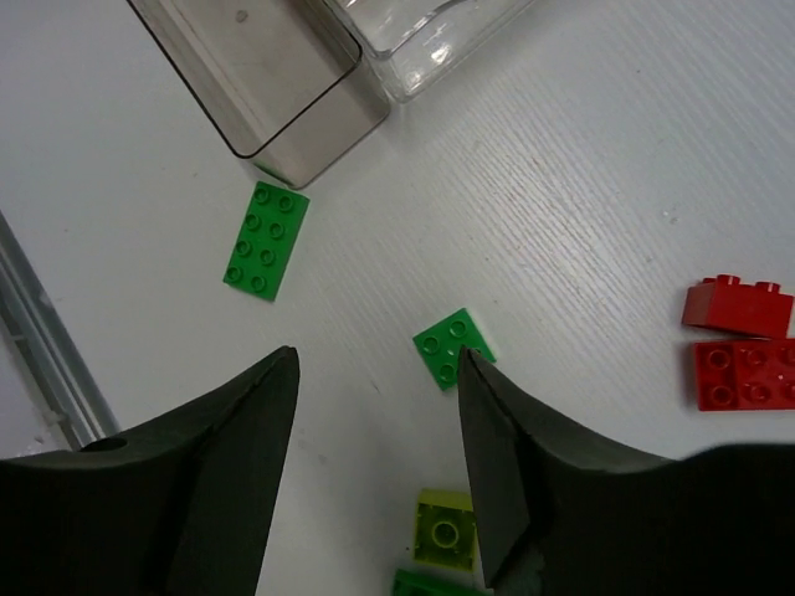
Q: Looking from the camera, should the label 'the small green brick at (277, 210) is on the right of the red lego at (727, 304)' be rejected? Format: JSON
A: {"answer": "yes"}
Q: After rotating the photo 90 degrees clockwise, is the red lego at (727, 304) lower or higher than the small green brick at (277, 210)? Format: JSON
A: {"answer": "lower"}
